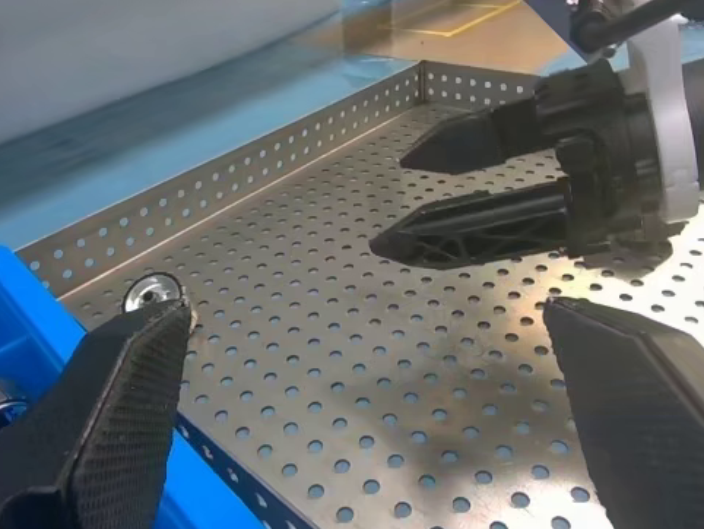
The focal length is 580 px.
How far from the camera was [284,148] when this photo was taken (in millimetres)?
443

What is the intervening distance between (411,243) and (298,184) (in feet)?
0.692

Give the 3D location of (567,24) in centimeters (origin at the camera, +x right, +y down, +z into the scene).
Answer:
(7.7, -8.6, 21.0)

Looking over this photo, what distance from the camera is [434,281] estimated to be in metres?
0.323

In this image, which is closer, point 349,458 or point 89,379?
point 89,379

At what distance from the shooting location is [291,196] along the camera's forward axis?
0.423 metres

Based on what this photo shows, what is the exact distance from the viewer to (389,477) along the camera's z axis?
22.1 centimetres

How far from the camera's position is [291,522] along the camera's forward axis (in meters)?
0.203

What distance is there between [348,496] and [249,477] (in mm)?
39

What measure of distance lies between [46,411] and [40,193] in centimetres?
46.3

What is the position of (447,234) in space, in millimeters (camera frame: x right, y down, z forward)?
(39, -12, 237)

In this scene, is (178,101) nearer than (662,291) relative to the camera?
No

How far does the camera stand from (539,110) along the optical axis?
0.229 meters

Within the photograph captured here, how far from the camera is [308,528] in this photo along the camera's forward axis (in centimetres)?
20.0

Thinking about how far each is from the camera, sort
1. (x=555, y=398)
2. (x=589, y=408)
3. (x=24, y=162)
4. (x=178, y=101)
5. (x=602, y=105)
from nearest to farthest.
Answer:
(x=589, y=408) < (x=602, y=105) < (x=555, y=398) < (x=24, y=162) < (x=178, y=101)

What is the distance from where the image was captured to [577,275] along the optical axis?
1.045 feet

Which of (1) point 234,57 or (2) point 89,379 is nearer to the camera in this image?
(2) point 89,379

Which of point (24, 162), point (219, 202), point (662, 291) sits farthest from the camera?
point (24, 162)

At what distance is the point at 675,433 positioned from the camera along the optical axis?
72 mm

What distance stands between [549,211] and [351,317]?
11.9cm

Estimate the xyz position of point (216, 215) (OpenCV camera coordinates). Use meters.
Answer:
(-0.098, -0.036, 0.411)

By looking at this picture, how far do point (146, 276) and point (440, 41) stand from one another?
535 mm

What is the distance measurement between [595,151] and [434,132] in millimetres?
92
